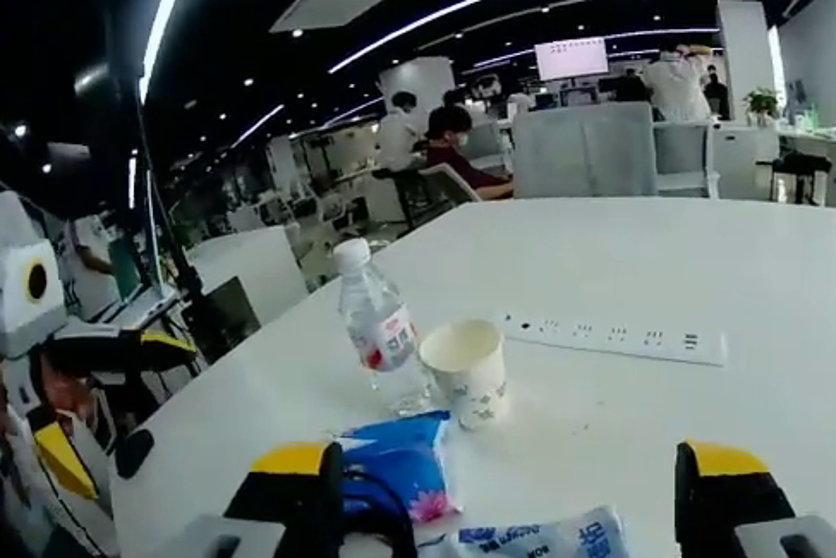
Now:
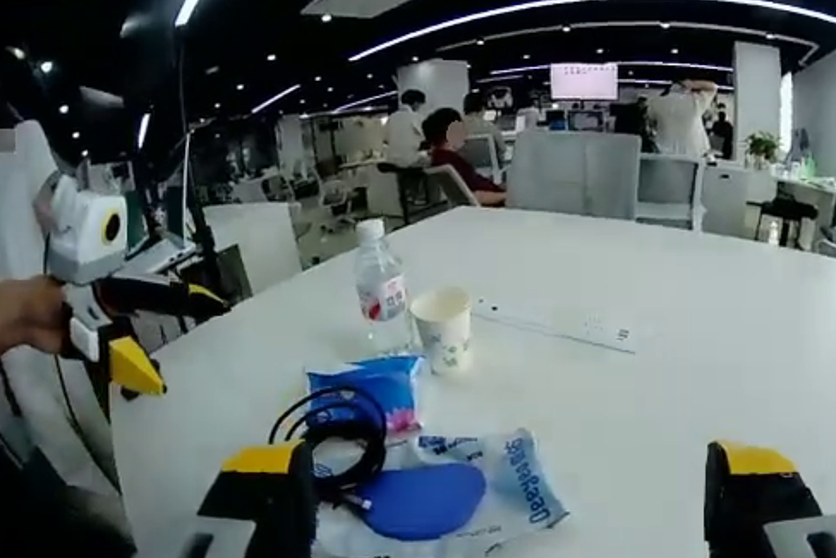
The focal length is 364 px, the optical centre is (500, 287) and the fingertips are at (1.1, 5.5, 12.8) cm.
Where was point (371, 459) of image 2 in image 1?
out of view
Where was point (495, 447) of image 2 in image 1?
[565, 538]
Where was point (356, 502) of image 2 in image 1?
out of view
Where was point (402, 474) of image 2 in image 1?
out of view
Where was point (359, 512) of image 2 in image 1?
out of view
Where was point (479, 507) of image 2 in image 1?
out of view
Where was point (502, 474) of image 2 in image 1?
out of view
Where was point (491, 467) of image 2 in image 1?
out of view
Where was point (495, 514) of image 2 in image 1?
out of view
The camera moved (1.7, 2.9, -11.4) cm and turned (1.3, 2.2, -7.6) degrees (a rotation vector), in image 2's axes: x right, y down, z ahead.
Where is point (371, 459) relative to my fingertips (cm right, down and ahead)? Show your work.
Same point in image 1: out of view, so can't triangulate
Depth by eye: about 29.0 cm
Right of the camera: about -11.7 cm
Down from the camera: about 15.7 cm
From the fingertips = (right, down, depth) - fingertips = (-11.7, 15.7, 29.0) - (1.1, 5.5, 12.8) = (-12.8, 10.2, 16.2) cm
Between the fingers? no
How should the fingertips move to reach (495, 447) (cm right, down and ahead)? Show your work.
Same point in image 1: (565, 538)
Lens distortion: too large to triangulate
Depth by eye: about 30.9 cm
Right of the camera: about -0.5 cm
Down from the camera: about 14.6 cm
From the fingertips = (right, down, depth) - fingertips = (-0.5, 14.6, 30.9) - (1.1, 5.5, 12.8) = (-1.6, 9.1, 18.1) cm
Between the fingers? no
